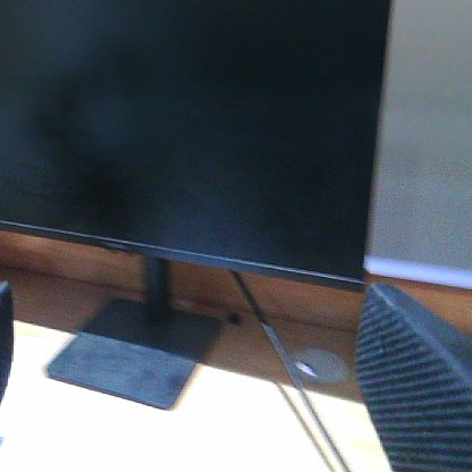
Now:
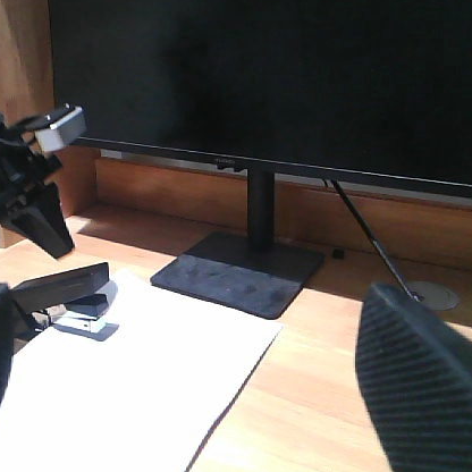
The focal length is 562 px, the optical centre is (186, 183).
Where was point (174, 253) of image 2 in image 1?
[69, 330]
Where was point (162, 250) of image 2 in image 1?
[57, 325]
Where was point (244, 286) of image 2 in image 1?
[141, 370]
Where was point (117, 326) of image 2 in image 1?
[3, 438]
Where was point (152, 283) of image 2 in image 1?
[46, 374]
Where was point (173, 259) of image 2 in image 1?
[68, 338]
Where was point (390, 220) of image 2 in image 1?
[282, 284]
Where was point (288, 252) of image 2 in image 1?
[185, 321]
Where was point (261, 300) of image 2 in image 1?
[158, 387]
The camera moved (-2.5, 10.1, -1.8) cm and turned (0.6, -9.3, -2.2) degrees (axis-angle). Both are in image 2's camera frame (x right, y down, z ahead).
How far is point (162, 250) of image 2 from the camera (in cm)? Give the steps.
Same point in image 1: (57, 325)
Lens distortion: small
Corrected for the turn = (57, 325) rotated by (-0.6, 9.3, 2.2) degrees = (145, 325)
Shift in y = 325 - 250 = 75 px
Pixels from centre = 325 - 183 = 142 px
Depth = (focal length * move down - pixels from centre * move ahead) / shift = (562 * 10.1 - 142 * (-1.8)) / 75 = (5676.2 - (-255.6)) / 75 = 5931.8 / 75 = 79.1 cm
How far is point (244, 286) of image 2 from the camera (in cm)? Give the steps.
Same point in image 1: (141, 370)
Lens distortion: small
Corrected for the turn = (141, 370) rotated by (-0.6, 9.3, 2.2) degrees = (225, 376)
Shift in y = 376 - 286 = 90 px
Pixels from centre = 376 - 183 = 193 px
Depth = (focal length * move down - pixels from centre * move ahead) / shift = (562 * 10.1 - 193 * (-1.8)) / 90 = (5676.2 - (-347.4)) / 90 = 6023.6 / 90 = 66.9 cm
